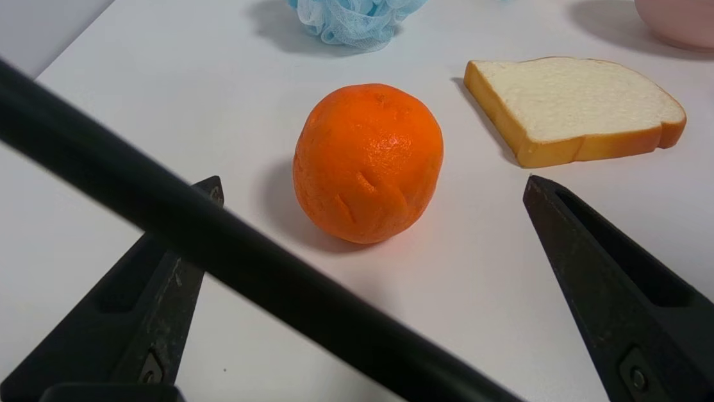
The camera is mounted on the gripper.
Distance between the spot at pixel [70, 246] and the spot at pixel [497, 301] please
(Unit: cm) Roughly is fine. ~22 cm
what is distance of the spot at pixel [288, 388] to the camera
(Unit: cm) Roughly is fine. ~16 cm
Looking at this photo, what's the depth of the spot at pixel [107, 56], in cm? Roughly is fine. ~35 cm
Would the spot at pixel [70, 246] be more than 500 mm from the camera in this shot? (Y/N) N
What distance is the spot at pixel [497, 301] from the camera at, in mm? ~198 mm
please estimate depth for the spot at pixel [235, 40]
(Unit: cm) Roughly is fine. ~38 cm
